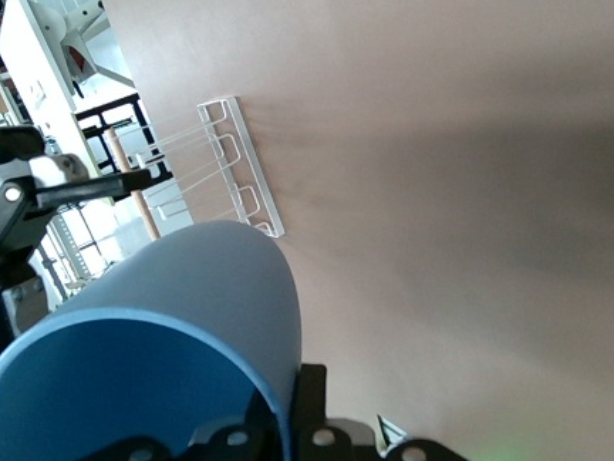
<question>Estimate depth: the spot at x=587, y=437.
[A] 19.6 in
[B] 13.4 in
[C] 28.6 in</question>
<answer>A</answer>
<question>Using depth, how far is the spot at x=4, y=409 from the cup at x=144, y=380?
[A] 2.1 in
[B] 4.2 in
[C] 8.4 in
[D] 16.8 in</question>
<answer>A</answer>
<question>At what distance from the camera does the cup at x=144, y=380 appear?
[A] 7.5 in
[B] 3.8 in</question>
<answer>A</answer>
